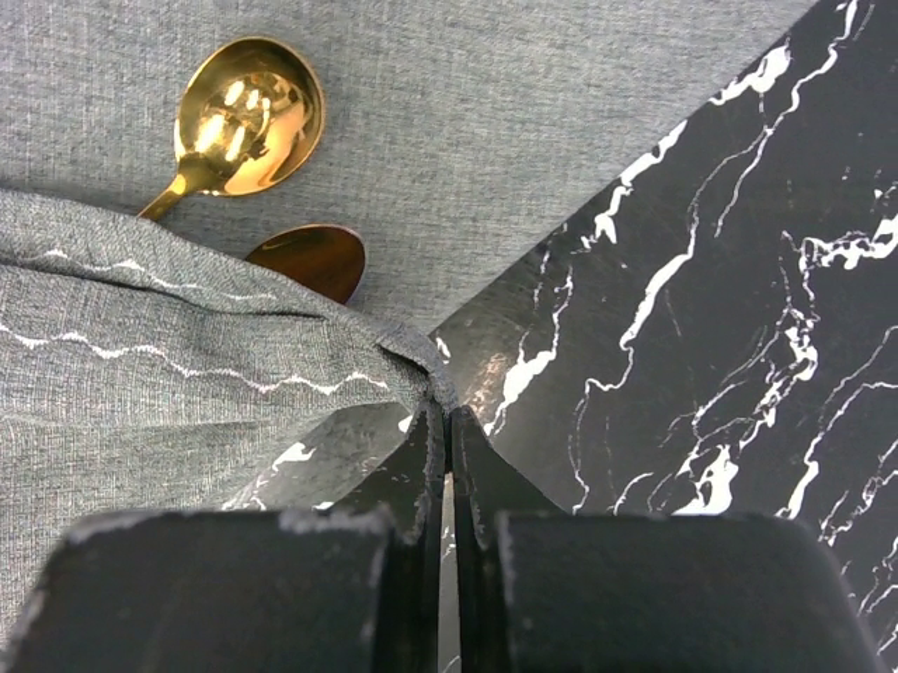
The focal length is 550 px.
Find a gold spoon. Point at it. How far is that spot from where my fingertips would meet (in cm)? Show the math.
Where the fingertips would meet: at (448, 414), depth ≈ 14.9 cm
Gold spoon: at (250, 115), depth ≈ 16.1 cm
Forward = object depth - fingertip depth = 16.1 - 14.9 = 1.2 cm
Right of the fingertips ≈ -5.9 cm
Down from the fingertips ≈ -8.6 cm
Straight-line distance = sqrt(forward^2 + right^2 + down^2) = sqrt(1.2^2 + (-5.9)^2 + (-8.6)^2) = 10.5 cm
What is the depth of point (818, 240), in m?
0.253
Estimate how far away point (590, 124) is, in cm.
20.7
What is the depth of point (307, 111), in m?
0.165
